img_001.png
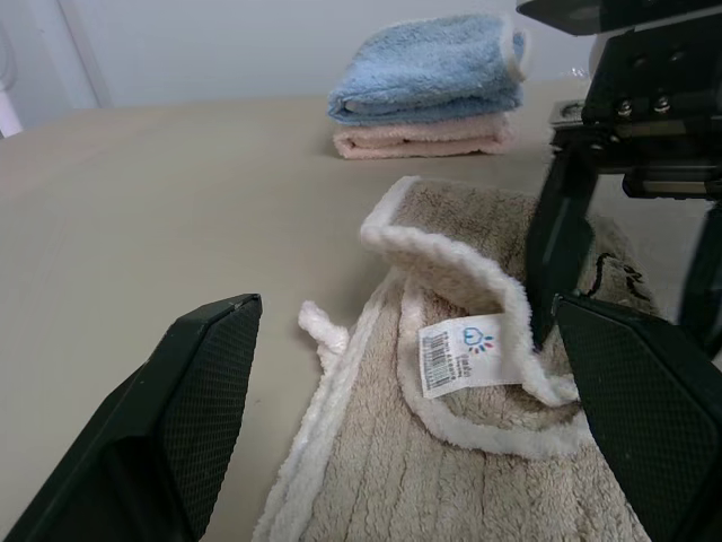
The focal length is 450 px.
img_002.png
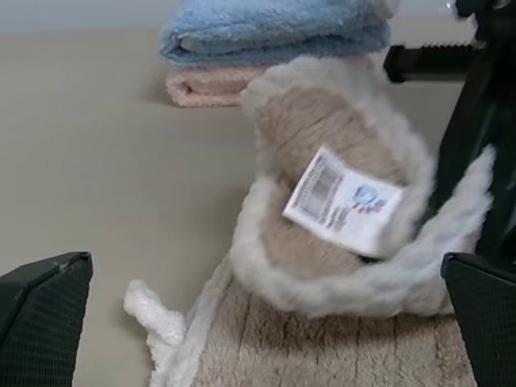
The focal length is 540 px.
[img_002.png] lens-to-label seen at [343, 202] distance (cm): 17
